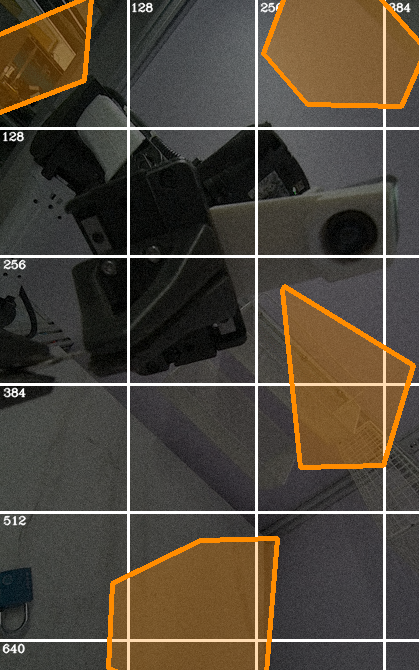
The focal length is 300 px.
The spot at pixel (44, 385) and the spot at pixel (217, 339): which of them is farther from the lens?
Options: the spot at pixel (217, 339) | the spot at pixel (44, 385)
the spot at pixel (217, 339)
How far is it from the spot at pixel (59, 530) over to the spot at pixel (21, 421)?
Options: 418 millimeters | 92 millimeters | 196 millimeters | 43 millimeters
196 millimeters
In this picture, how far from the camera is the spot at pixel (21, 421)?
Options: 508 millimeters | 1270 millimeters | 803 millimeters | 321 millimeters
508 millimeters
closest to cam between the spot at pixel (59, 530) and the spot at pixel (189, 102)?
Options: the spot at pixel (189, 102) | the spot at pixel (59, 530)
the spot at pixel (59, 530)
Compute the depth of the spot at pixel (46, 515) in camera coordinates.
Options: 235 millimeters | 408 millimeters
408 millimeters
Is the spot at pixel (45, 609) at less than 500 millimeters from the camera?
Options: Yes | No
Yes
